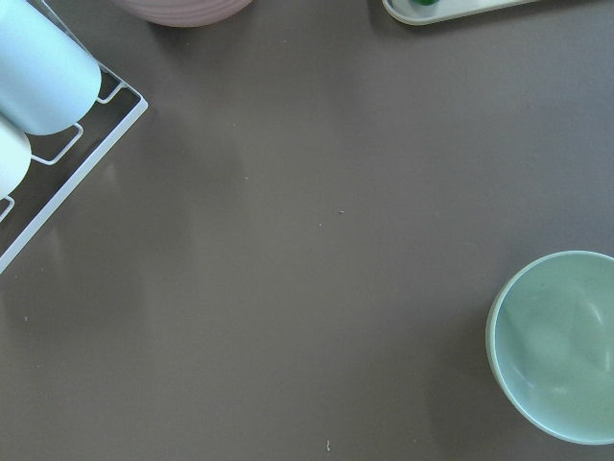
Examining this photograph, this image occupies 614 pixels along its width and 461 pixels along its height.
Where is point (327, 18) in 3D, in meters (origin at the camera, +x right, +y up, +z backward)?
(0.019, 0.205, -0.427)

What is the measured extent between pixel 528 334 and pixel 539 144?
0.17 m

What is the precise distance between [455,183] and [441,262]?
7.2cm

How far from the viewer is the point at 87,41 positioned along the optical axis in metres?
0.43

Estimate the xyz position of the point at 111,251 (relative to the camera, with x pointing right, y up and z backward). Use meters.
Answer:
(-0.172, -0.016, -0.392)

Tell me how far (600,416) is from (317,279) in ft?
0.79

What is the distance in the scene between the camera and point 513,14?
16.71 inches

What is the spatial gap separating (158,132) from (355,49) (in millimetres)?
199

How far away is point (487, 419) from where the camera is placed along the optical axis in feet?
1.19

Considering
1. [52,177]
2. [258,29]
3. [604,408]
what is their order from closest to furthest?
[604,408]
[52,177]
[258,29]

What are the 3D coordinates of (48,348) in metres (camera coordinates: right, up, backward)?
(-0.220, -0.098, -0.378)

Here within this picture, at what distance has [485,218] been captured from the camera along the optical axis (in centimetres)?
39.1

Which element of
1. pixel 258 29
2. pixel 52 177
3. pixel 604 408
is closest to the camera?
pixel 604 408

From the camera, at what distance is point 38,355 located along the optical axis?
14.86 inches

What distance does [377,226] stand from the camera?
392 mm

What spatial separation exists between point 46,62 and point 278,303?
24.3 cm

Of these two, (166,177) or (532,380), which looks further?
(166,177)

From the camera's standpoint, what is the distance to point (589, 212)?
391mm

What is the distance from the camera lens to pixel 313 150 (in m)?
0.41

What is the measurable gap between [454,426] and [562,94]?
1.021 feet

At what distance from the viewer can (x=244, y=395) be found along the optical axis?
0.37 m

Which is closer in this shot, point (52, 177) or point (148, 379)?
point (148, 379)
